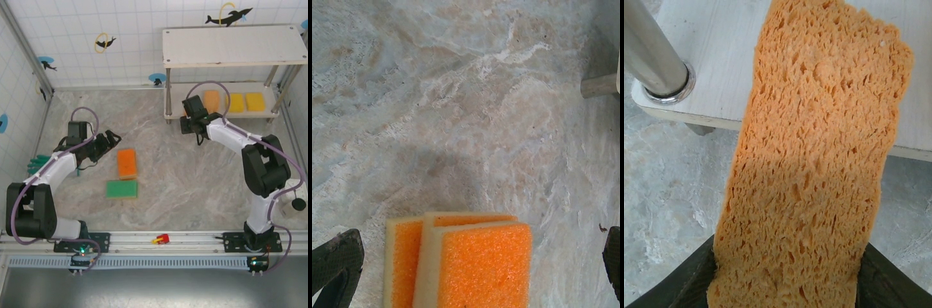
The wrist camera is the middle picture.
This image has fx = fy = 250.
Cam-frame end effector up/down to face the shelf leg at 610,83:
Up.
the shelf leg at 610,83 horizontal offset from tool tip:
Right: 154 millimetres.
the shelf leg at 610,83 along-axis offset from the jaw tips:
236 millimetres.
